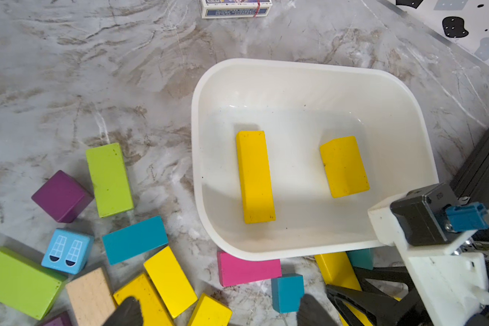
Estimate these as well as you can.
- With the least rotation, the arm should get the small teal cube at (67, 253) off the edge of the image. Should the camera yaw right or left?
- Right.
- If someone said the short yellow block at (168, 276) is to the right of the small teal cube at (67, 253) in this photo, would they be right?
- Yes.
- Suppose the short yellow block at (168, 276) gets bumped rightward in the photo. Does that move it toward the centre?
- Yes.
